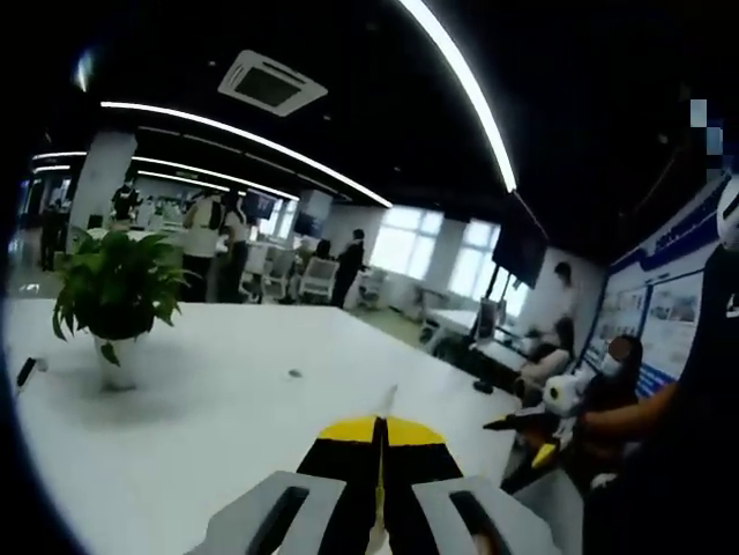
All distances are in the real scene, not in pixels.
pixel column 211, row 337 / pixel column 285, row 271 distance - 2.98 m
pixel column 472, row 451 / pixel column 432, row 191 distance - 4.54 m
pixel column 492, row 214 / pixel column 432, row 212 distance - 1.34 m
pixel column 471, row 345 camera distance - 1.17 m
